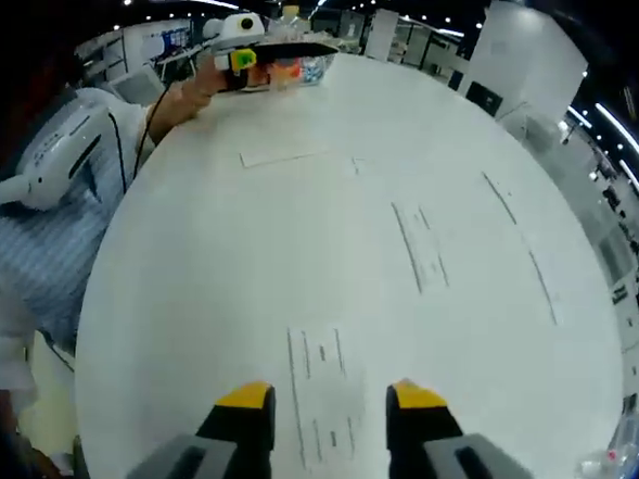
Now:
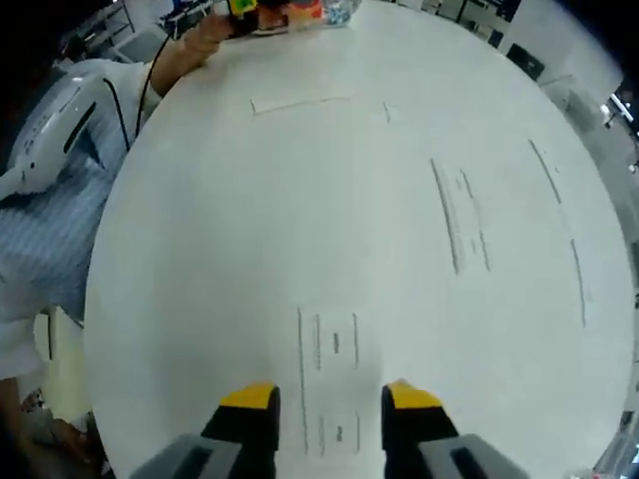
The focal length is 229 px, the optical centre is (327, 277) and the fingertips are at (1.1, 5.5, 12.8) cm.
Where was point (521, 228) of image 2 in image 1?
[477, 249]
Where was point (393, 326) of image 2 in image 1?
[371, 338]
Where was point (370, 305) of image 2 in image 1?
[349, 322]
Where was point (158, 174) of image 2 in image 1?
[156, 214]
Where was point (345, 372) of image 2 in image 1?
[333, 380]
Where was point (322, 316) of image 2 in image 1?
[307, 332]
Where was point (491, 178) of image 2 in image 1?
[447, 211]
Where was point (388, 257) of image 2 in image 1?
[361, 283]
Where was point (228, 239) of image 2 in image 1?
[221, 271]
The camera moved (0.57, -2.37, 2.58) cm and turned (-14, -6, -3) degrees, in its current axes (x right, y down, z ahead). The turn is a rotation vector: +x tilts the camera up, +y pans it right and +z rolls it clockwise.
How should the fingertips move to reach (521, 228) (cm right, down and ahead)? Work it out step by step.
Match in image 1: (477, 249)
Lens distortion: too large to triangulate
Estimated depth ≈ 15.9 cm
Right of the camera ≈ 18.8 cm
Down from the camera ≈ -4.7 cm
Offset = (right, down, depth) - fingertips = (18.8, -4.7, 15.9) - (1.1, 5.5, 12.8) = (17.7, -10.2, 3.1) cm
Between the fingers? no
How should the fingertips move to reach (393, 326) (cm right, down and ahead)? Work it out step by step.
Match in image 1: (371, 338)
Lens distortion: small
Without the rotation = (371, 338) rotated by (14, 6, 3) degrees = (393, 284)
Shift in y = 284 - 326 = -42 px
Pixels from centre = 284 - 277 = 7 px
Depth = (focal length × move down - pixels from centre × move ahead) / shift = (229 × (-2.37) - 7 × 2.58) / (-42) = (-542.73 - 18.06) / (-42) = -560.79 / (-42) = 13.4 cm
Right of the camera ≈ 4.0 cm
Down from the camera ≈ 3.0 cm
Offset = (right, down, depth) - fingertips = (4.0, 3.0, 13.4) - (1.1, 5.5, 12.8) = (2.9, -2.5, 0.6) cm
Between the fingers? no
